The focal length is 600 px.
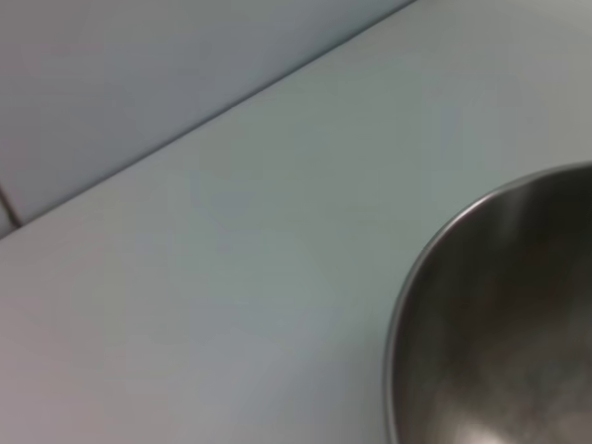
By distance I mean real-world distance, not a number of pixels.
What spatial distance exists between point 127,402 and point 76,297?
69 millimetres

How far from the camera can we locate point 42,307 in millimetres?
316

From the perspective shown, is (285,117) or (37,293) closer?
(37,293)

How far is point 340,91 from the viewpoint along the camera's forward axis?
42.3 centimetres

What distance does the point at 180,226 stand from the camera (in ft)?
1.144

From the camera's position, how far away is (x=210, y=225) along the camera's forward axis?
0.349 meters

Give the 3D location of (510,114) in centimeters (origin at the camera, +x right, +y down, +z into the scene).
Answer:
(14.2, -7.2, 40.6)

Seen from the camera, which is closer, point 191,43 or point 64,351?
point 64,351

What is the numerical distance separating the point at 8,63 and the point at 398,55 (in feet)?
0.887

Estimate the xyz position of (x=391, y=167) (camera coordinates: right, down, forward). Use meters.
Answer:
(0.059, -0.034, 0.376)

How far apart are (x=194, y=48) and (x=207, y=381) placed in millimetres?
194

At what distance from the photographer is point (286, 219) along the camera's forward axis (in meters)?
0.350

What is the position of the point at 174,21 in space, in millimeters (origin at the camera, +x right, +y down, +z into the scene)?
(-68, -112, 337)

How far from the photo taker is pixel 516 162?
37.7cm

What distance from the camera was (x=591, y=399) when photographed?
27.2 cm

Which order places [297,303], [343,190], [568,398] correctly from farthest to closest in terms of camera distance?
[343,190], [297,303], [568,398]

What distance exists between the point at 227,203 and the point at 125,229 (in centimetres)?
6.1

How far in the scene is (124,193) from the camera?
36.6 cm

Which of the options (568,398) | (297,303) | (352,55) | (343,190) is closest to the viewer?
(568,398)

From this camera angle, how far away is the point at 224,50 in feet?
1.235

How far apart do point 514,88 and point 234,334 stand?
0.263m

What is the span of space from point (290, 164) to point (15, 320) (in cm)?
17.9

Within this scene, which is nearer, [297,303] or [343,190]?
[297,303]
